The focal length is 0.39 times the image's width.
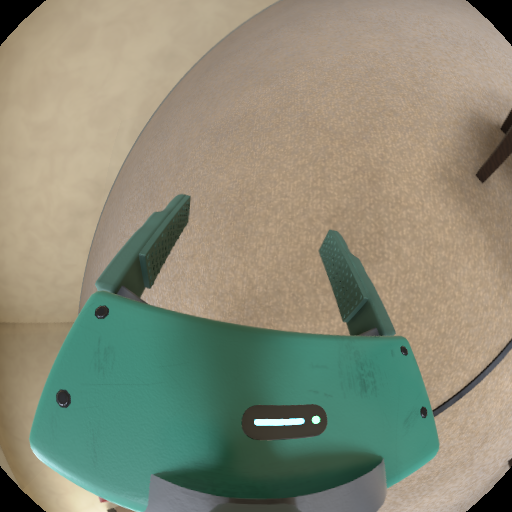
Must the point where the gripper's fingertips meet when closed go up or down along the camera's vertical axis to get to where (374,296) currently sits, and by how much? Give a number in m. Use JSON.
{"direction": "down", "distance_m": 0.045}

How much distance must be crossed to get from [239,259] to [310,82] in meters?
0.948

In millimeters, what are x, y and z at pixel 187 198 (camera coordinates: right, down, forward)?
(-46, -39, 126)

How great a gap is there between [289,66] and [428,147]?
0.886m

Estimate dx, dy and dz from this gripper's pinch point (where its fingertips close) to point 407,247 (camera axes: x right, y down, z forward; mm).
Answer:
(468, -3, 352)

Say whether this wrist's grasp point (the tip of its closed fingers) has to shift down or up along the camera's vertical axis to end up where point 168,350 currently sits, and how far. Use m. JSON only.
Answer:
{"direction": "down", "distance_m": 0.044}

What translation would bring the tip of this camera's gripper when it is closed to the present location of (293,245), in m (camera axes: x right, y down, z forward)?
(0.131, -0.014, 0.560)

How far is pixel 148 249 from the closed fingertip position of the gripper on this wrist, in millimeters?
85

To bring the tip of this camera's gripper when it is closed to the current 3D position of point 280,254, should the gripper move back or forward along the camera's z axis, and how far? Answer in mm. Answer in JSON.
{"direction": "forward", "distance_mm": 584}

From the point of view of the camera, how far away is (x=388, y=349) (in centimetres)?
5.1

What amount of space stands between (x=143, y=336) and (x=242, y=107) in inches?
48.31

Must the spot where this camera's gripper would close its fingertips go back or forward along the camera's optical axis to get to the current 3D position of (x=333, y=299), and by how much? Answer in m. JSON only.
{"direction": "forward", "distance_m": 0.468}

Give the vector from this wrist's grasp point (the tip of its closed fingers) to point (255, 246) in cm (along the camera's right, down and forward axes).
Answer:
(-0.5, -1.4, 64.4)

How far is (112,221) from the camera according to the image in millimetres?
1805

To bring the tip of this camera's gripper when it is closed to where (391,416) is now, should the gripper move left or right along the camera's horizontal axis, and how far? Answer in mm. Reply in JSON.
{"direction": "right", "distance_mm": 34}

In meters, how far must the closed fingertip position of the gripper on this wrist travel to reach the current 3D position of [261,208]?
0.666

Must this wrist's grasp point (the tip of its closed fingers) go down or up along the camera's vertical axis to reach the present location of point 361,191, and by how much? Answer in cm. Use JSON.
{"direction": "up", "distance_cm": 19.5}

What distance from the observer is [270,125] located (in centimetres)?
80.1

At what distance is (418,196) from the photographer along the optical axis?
0.477m

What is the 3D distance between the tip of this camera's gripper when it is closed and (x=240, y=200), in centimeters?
74.1
